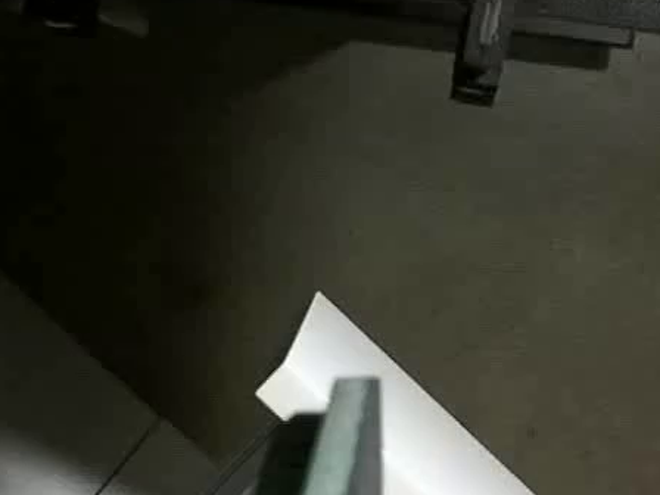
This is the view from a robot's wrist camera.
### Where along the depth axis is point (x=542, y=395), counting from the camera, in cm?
Somewhere near 118.3 centimetres.

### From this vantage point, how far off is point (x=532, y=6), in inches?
Depth: 18.2 inches.

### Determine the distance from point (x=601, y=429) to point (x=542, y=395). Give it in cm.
It comes to 7.6 centimetres.

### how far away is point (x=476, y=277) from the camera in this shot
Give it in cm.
Roughly 120.1 centimetres.

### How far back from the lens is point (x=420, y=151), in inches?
Maybe 47.9 inches.

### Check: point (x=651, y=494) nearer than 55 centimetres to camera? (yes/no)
No

